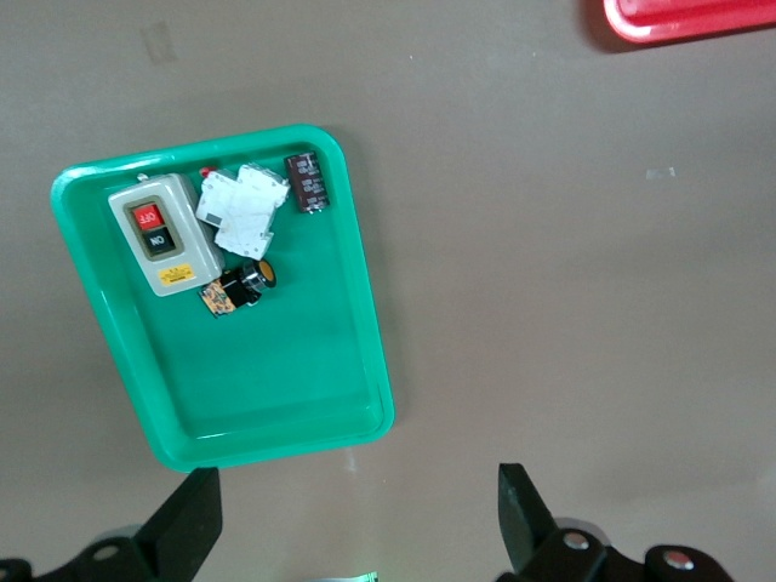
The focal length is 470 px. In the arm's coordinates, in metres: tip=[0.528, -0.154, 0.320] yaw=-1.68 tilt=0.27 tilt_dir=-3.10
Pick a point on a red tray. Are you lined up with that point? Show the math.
Red tray: at (639, 21)
Going straight down, the gripper lands at: (366, 245)
Gap right in the picture ≈ 0.241 m
Gap up in the picture ≈ 0.192 m
Picture right, in the arm's axes = (cos(yaw), sin(yaw)) = (cos(-1.68), sin(-1.68)) = (-0.109, -0.994)
Picture up, in the arm's axes = (-sin(yaw), cos(yaw)) = (0.994, -0.109)
Move = gap right × picture right + gap up × picture up = 0.241 × (-0.109, -0.994) + 0.192 × (0.994, -0.109) = (0.165, -0.260) m
Goal = tip + move = (0.528, -0.154) + (0.165, -0.260) = (0.693, -0.414) m
Length of the move = √(0.165² + (-0.260)²) = 0.308 m
Lined up (within 0.02 m)? 0.308 ≥ 0.02, so no
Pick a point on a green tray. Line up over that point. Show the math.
Green tray: at (275, 378)
Going straight down, the gripper lands at: (366, 245)
Gap right in the picture ≈ -0.104 m
Gap up in the picture ≈ -0.145 m
Picture right, in the arm's axes = (cos(yaw), sin(yaw)) = (cos(-1.68), sin(-1.68)) = (-0.109, -0.994)
Picture up, in the arm's axes = (-sin(yaw), cos(yaw)) = (0.994, -0.109)
Move = gap right × picture right + gap up × picture up = -0.104 × (-0.109, -0.994) + (-0.145) × (0.994, -0.109) = (-0.133, 0.119) m
Goal = tip + move = (0.528, -0.154) + (-0.133, 0.119) = (0.395, -0.035) m
Length of the move = √((-0.133)² + 0.119²) = 0.178 m
Lined up to begin with (within 0.02 m)? 0.178 ≥ 0.02, so no
